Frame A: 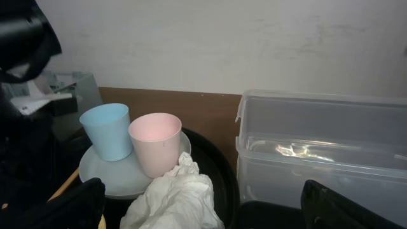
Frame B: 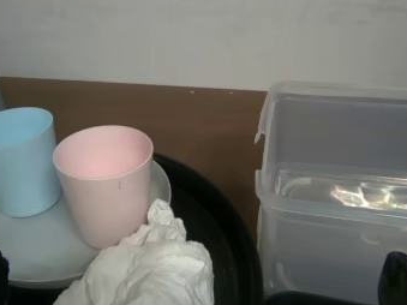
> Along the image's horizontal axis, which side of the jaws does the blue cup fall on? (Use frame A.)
Left.
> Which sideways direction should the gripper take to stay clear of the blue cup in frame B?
Right.
